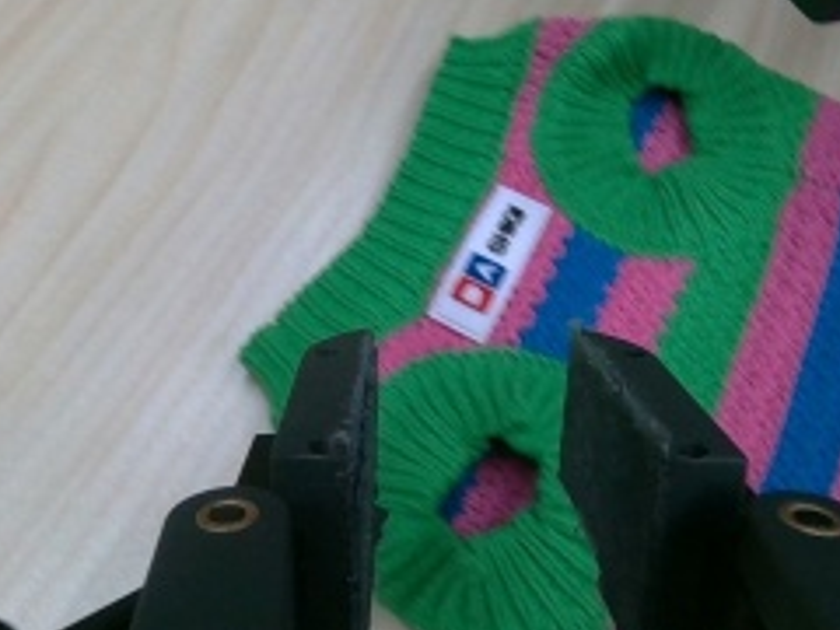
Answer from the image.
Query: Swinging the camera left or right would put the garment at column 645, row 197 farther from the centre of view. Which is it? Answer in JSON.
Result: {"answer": "left"}
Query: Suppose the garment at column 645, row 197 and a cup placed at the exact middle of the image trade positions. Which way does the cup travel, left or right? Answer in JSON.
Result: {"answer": "right"}
